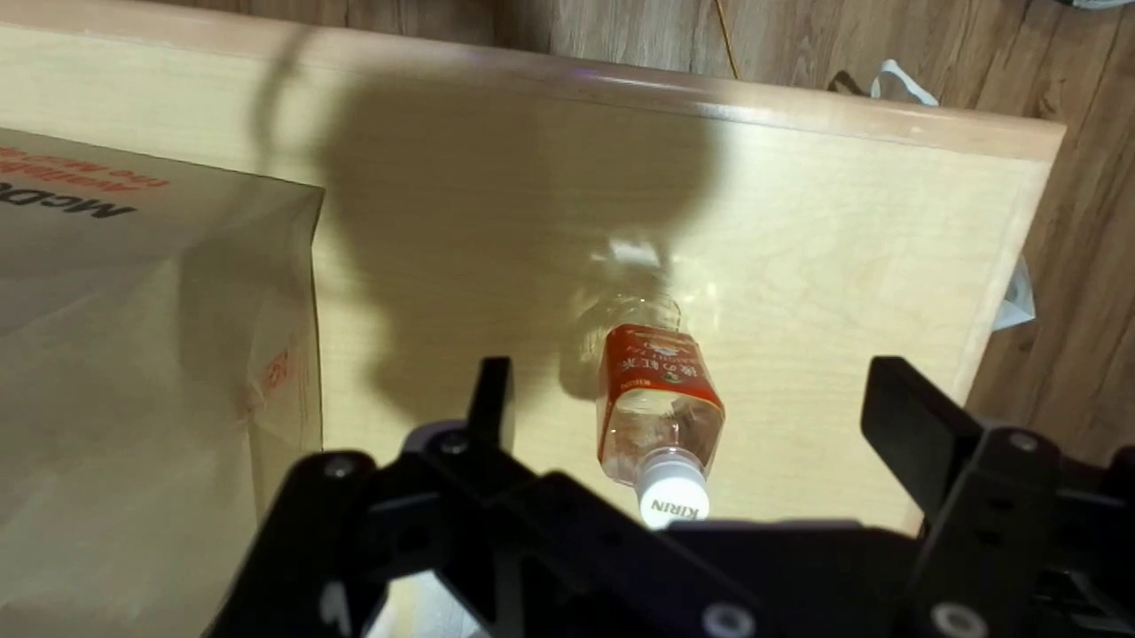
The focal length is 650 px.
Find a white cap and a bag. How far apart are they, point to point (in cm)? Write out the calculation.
White cap: at (674, 494), depth ~ 28.2 cm
Bag: at (143, 372), depth ~ 28.6 cm
Difference across the image ~ 23.9 cm
Depth difference = 28.6 - 28.2 = 0.4 cm
Total distance = sqrt(difference across the image**2 + depth difference**2) = sqrt(23.9**2 + 0.4**2) = 23.9 cm
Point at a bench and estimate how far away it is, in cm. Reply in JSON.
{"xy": [842, 267], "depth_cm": 45.9}
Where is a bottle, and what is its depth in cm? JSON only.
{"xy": [659, 408], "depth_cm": 32.5}
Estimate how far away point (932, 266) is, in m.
0.456
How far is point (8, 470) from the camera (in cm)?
22.6
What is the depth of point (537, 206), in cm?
45.2
